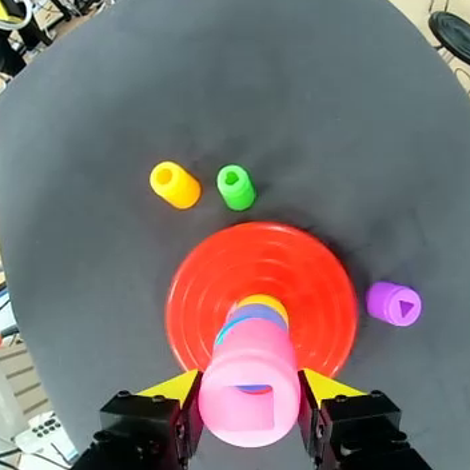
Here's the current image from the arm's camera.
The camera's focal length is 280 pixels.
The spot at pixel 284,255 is 2.3 centimetres above the table.
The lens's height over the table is 25.7 centimetres.
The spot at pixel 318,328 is 2.3 centimetres above the table.
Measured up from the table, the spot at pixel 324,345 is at 2.3 centimetres.
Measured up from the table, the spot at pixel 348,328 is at 2.2 centimetres.
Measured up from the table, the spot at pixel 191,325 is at 2.4 centimetres.
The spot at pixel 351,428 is 19.2 centimetres above the table.
